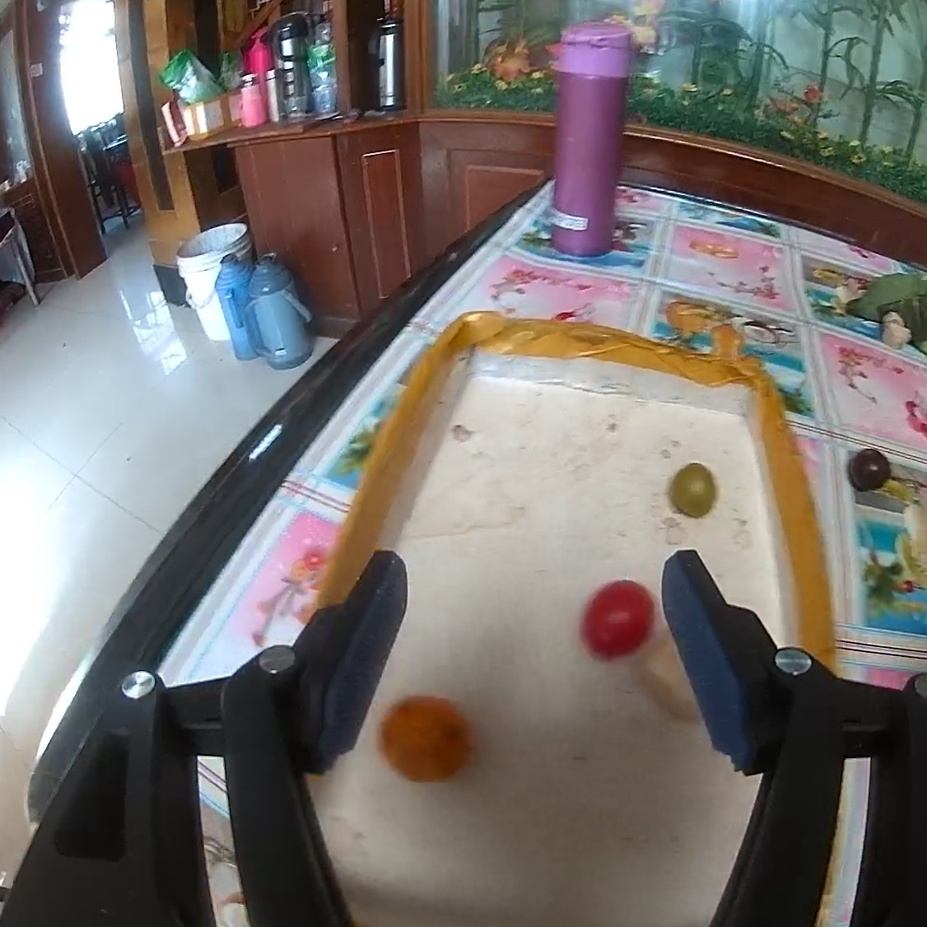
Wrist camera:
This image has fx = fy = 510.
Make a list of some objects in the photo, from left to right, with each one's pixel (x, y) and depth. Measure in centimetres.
green plastic bag: [191, 81], 108.2 cm
white bucket: [198, 260], 136.9 cm
blue water jug: [233, 280], 133.7 cm
pink bottle: [254, 113], 120.7 cm
pink bottle: [258, 60], 118.5 cm
blue water jug: [275, 309], 136.5 cm
orange fruit: [423, 738], 13.9 cm
purple thermos bottle: [594, 62], 32.8 cm
red tomato: [617, 620], 17.8 cm
green olive: [692, 490], 23.4 cm

